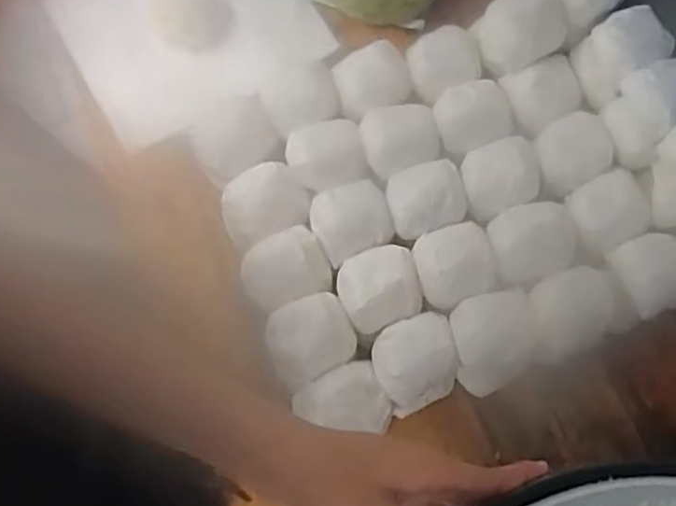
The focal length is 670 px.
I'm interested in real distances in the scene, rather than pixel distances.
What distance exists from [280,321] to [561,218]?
289mm

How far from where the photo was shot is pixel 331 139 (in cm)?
69.7

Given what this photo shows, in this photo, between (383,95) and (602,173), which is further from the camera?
(383,95)

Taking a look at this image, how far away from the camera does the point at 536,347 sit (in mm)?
619

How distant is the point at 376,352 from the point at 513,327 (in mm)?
134

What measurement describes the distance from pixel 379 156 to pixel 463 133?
0.295 ft

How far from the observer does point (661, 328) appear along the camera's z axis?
2.134 ft

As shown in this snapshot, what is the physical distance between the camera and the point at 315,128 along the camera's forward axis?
70.0 centimetres

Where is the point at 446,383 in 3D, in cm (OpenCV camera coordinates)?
(10.7, 12.6, 63.4)

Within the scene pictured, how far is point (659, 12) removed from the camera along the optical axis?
0.63 meters

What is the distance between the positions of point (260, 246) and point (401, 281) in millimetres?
146

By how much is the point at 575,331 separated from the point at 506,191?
0.511ft

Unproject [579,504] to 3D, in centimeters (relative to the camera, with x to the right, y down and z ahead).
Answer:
(13.2, 13.8, 34.7)

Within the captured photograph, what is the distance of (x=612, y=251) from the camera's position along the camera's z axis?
2.048 ft

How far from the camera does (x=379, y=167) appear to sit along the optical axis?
0.69 meters

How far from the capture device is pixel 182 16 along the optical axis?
0.85 metres

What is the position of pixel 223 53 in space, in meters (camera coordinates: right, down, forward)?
(-0.125, -0.231, 0.824)

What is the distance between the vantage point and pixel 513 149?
66.6cm

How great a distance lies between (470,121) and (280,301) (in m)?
0.27

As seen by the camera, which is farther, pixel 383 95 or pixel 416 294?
pixel 383 95
